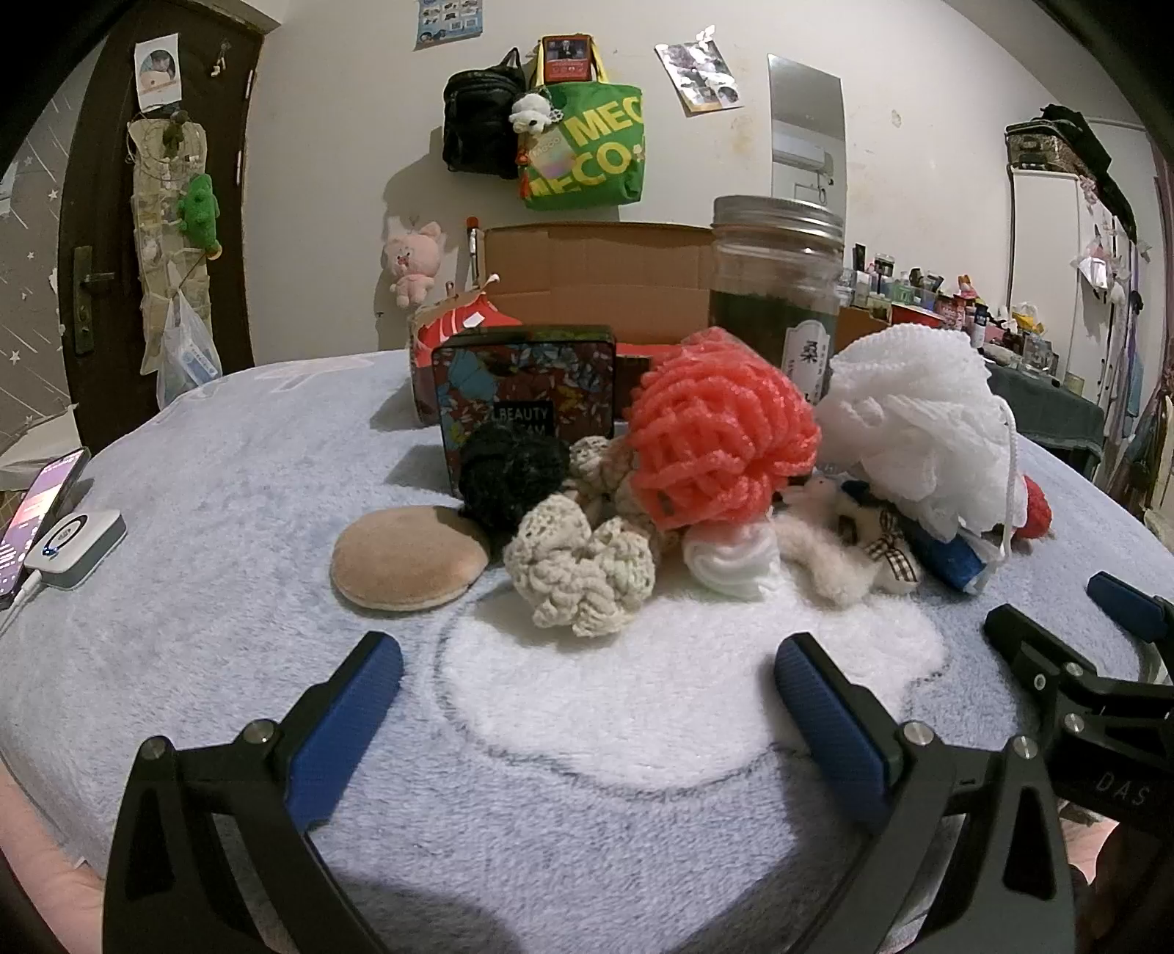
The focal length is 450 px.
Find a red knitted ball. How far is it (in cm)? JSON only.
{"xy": [719, 428], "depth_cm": 10.3}
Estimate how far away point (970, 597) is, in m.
0.119
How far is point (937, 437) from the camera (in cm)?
10.6
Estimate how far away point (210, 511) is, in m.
0.165
